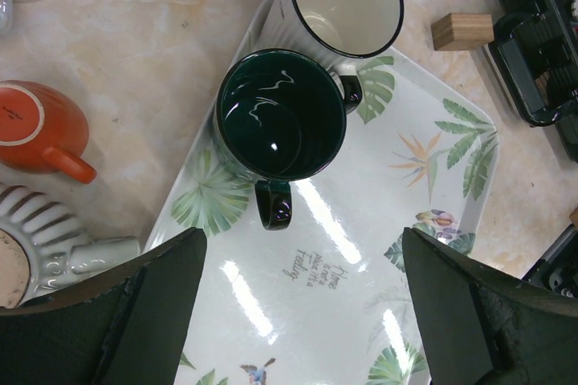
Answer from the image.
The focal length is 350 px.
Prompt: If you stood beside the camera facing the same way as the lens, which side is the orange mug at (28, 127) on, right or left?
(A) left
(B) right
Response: (A)

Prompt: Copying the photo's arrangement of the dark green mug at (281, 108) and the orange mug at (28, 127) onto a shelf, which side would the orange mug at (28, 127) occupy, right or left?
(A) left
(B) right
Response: (A)

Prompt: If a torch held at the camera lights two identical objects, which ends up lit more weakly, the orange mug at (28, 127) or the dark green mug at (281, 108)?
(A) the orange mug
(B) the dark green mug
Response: (B)

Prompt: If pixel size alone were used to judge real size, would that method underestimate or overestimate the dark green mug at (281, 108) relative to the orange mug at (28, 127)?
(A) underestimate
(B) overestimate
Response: (A)

